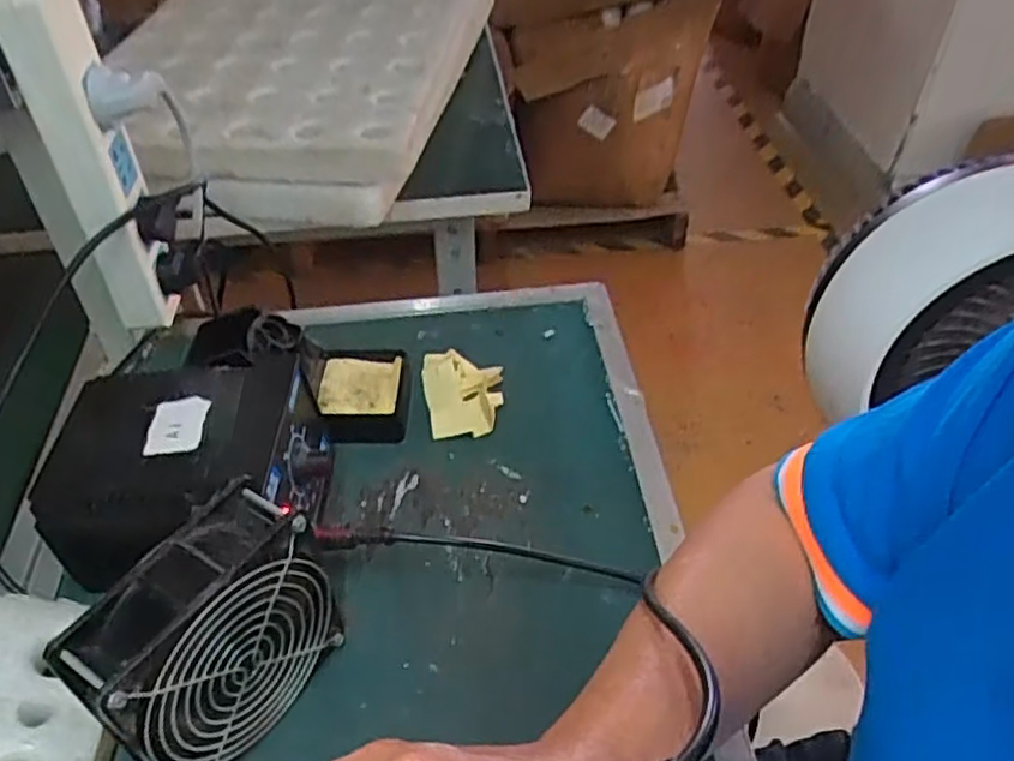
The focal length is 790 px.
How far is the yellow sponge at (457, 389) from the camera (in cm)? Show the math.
Opposite edges: (453, 349), (453, 438)
Actual size ≈ 6.4 cm
Size in pixels = 438 - 349 = 89 px
Depth = focal length * actual size / size in pixels = 790 * 6.4 / 89 = 56.8 cm
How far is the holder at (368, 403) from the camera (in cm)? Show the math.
Opposite edges: (362, 350), (362, 443)
Actual size ≈ 6.6 cm
Size in pixels = 443 - 350 = 93 px
Depth = focal length * actual size / size in pixels = 790 * 6.6 / 93 = 56.1 cm
